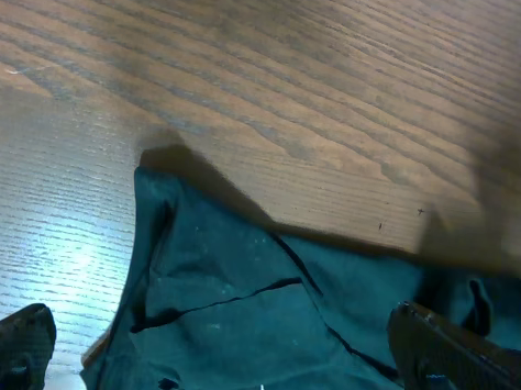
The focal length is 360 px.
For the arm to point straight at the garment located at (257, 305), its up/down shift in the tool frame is 108 millimetres down.
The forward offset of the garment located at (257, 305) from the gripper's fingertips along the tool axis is 120 millimetres.
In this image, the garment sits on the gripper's right.
